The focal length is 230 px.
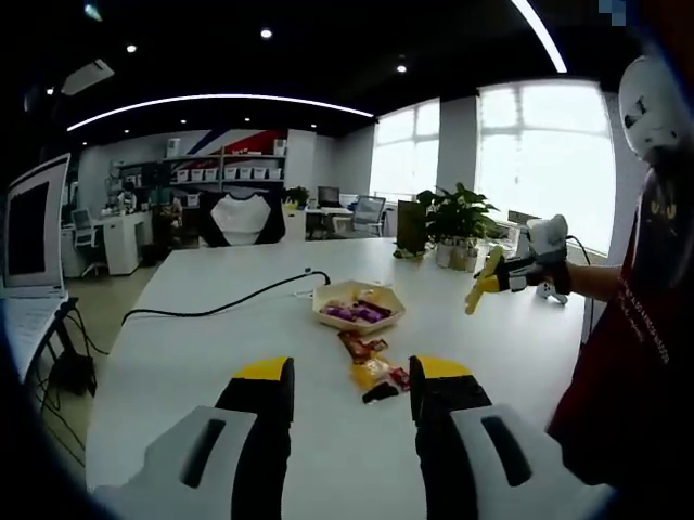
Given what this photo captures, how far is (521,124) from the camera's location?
1.659 meters

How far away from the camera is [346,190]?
5024 mm

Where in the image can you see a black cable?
(222, 308)

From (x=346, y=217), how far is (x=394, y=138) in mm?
1808

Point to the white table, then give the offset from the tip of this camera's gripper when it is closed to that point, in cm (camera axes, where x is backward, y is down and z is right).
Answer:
(217,358), offset (-17.5, 11.5, -22.1)

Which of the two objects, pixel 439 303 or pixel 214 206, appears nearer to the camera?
pixel 439 303

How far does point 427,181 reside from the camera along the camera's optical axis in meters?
3.052

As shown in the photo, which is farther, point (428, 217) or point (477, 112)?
point (477, 112)

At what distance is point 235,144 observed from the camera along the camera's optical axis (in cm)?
413.2

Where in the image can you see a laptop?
[33,233]

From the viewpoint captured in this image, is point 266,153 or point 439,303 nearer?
point 439,303

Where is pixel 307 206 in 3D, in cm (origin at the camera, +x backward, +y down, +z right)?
(-316.8, -73.2, -66.2)

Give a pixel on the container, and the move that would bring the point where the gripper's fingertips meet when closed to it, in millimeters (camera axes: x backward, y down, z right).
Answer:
(358, 304), offset (-387, 58, 13)

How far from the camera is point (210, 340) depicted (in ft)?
1.103

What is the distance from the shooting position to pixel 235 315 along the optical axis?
43.2 cm

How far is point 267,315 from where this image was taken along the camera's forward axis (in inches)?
17.80

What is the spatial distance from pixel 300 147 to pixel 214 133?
2.104 metres

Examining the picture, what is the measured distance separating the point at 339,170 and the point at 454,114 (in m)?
3.301

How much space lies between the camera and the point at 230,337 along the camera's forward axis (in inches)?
14.12

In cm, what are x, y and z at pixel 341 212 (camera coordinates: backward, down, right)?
(-309.6, -61.3, -17.3)

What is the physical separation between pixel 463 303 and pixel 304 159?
16.247 ft
